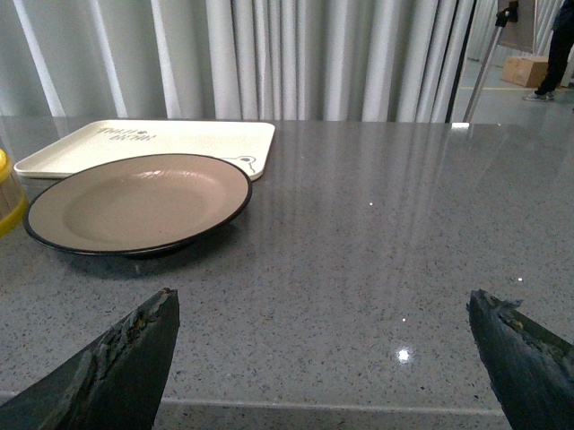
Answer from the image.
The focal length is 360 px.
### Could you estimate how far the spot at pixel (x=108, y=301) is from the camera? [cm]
around 30.8 cm

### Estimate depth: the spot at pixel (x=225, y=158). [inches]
around 23.4 in

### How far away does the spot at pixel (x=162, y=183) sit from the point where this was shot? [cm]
around 45.3 cm

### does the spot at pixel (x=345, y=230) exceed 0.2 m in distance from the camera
yes

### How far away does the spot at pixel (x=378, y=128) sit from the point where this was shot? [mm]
around 773 mm

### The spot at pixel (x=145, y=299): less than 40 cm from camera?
yes

